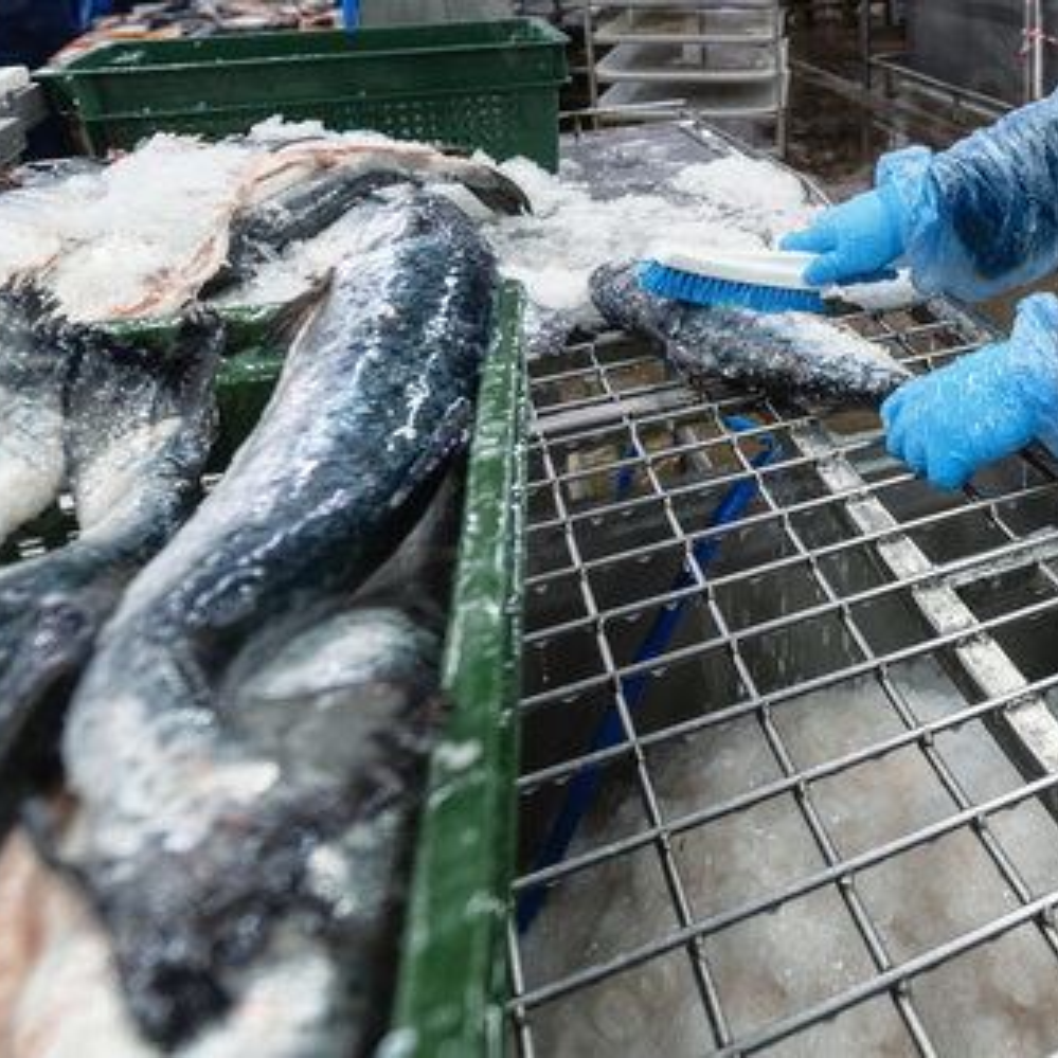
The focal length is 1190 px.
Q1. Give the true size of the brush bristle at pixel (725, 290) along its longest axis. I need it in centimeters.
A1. close to 18.7 centimeters

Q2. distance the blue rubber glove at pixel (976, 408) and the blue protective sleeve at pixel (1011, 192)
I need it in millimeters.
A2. About 462 millimeters, straight-line.

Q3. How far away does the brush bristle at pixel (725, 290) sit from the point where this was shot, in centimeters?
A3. Roughly 119.2 centimeters from the viewpoint.

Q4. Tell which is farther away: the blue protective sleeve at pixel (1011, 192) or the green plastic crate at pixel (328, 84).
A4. the green plastic crate

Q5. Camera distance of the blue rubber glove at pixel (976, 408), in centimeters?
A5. The depth is 99.8 centimeters.

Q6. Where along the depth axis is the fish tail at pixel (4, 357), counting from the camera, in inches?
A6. Roughly 32.9 inches.

